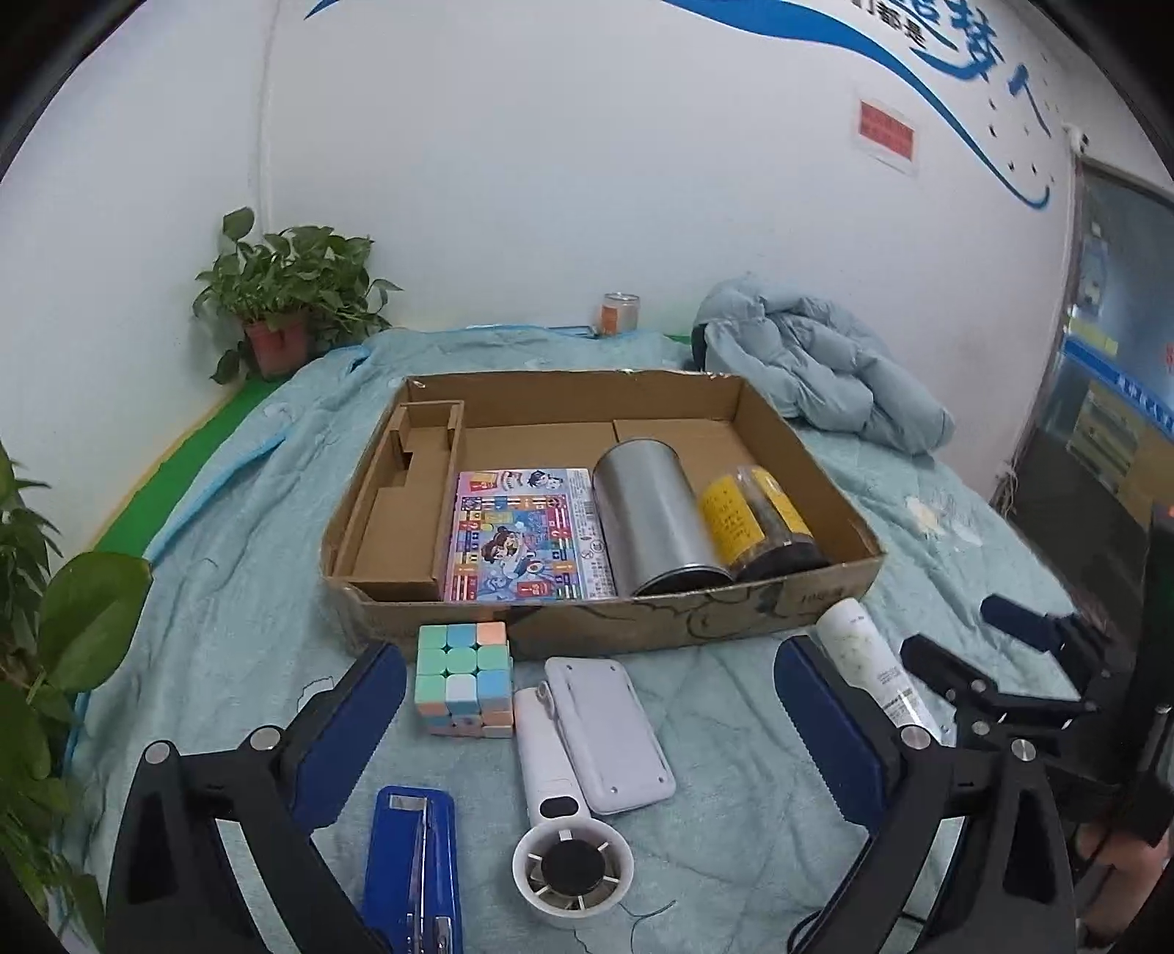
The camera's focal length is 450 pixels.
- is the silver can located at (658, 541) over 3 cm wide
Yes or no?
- Yes
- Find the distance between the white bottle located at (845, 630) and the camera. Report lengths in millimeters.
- Approx. 307 mm
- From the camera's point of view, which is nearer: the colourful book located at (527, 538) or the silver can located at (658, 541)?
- The silver can
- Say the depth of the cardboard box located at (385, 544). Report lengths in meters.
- Approx. 0.338 m
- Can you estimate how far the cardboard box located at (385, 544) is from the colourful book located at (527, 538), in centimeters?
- Approx. 11.8 cm
